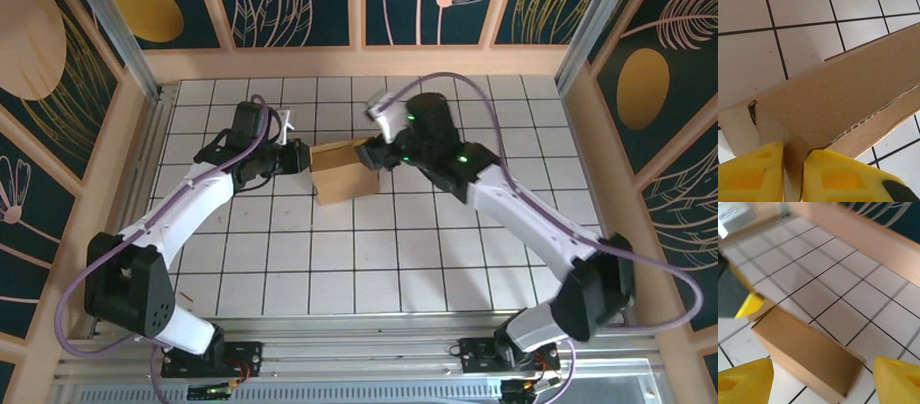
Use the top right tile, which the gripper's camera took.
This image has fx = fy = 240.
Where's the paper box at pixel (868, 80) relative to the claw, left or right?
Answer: Right.
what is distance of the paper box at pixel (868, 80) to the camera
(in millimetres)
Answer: 118 millimetres.
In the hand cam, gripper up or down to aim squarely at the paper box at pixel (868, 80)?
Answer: Up.
